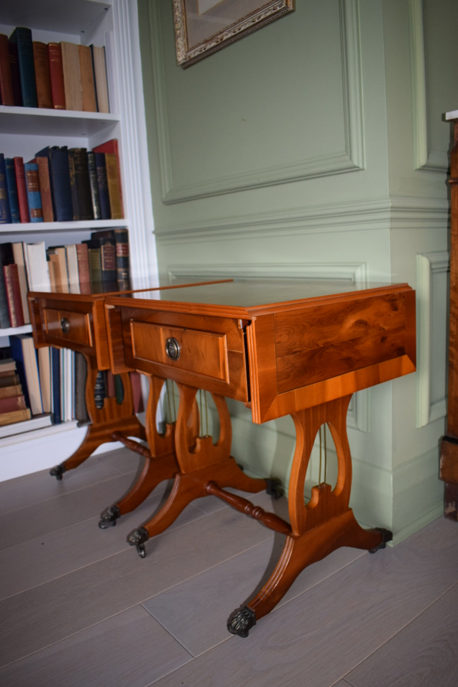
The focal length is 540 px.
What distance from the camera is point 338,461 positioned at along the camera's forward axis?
52.0 inches

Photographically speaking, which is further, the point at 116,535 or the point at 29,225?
the point at 29,225

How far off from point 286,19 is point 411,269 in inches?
30.7

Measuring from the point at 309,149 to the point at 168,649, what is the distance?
1280mm

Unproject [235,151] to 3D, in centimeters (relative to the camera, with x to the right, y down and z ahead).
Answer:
(2, -63, 177)

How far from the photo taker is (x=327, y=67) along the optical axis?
1.42 meters

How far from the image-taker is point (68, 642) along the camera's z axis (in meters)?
1.17

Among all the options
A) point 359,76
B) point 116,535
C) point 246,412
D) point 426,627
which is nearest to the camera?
point 426,627

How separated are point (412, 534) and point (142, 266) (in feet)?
4.62

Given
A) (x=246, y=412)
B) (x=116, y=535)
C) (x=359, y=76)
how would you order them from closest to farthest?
(x=359, y=76)
(x=116, y=535)
(x=246, y=412)

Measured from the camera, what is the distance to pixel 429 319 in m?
1.49

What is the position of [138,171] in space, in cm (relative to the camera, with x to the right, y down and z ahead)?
(-37, -69, 220)

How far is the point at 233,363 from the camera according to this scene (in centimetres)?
102

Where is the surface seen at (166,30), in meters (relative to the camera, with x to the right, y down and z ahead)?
(-0.23, -1.14, 1.97)

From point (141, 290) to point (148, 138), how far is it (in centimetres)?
93

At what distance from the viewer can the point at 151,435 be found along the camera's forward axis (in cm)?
169

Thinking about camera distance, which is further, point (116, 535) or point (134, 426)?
point (134, 426)

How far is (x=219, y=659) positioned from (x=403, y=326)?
0.80 metres

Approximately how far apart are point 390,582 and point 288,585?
260 mm

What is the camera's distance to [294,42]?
1.49 metres

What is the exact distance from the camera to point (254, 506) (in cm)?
146

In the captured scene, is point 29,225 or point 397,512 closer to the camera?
point 397,512

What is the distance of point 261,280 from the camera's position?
164 centimetres
